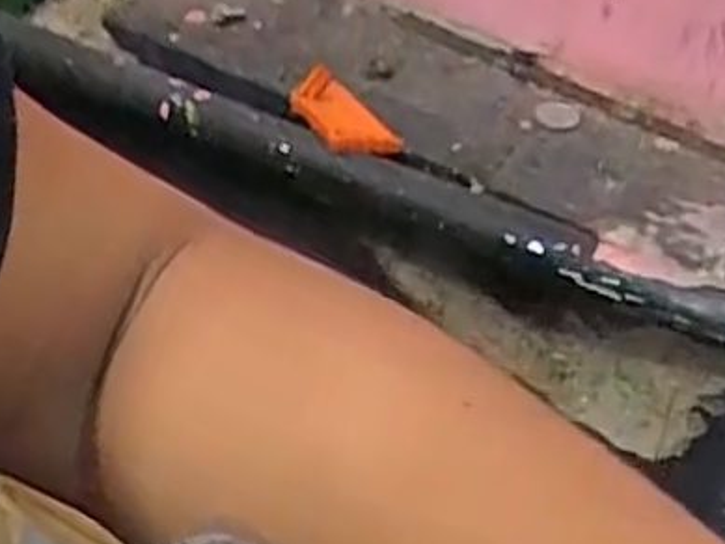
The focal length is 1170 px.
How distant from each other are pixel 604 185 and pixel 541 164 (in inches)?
2.26

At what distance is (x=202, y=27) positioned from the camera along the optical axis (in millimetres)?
653

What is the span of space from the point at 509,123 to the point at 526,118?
0.01 metres

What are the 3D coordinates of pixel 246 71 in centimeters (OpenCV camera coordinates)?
(-6.2, -10.8, 63.0)

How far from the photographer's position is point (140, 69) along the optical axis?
632 mm

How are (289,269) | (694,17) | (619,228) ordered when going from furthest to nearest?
(694,17), (619,228), (289,269)

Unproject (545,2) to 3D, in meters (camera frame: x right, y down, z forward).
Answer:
(0.106, -0.157, 0.687)

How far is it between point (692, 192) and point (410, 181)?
131 mm

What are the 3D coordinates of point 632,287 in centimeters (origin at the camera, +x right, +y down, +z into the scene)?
(11.3, 0.7, 49.3)

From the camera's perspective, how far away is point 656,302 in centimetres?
49.2

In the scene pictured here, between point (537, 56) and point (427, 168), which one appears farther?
point (537, 56)

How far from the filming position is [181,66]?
24.95 inches

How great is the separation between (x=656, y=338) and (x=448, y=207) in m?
0.11

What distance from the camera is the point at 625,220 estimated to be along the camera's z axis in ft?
1.77

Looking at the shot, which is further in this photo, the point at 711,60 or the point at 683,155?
the point at 711,60

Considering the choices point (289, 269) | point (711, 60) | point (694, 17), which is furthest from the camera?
point (711, 60)

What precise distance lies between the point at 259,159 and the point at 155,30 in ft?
0.37

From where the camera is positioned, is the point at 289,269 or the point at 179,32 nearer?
the point at 289,269

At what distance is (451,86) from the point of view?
61.9cm

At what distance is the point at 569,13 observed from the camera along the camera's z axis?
27.43 inches

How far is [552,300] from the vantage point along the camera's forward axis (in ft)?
1.74

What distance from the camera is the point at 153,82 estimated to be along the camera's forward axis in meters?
0.62
